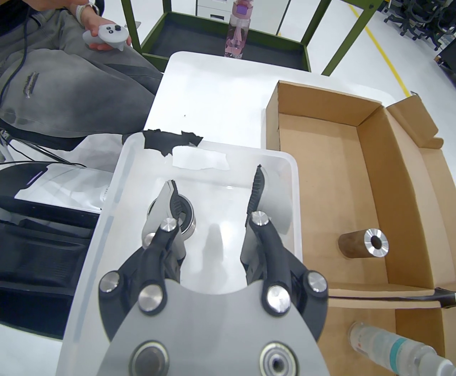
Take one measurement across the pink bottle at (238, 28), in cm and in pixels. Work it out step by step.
True span ≈ 7.4 cm
Endpoints: (228, 26), (248, 30)
Span in pixels = √((248 − 228)² + (30 − 26)²) = 20 px
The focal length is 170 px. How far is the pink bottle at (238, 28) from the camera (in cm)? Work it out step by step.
Distance from the camera = focal length × true span / span in pixels = 170 × 7.4 / 20 = 62.9 cm
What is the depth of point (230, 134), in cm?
32.8
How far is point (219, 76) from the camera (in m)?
0.386
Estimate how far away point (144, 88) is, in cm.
41.2
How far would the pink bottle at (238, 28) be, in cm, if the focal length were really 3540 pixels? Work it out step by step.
Distance from the camera = focal length × true span / span in pixels = 3540 × 7.4 / 20 = 1309.8 cm
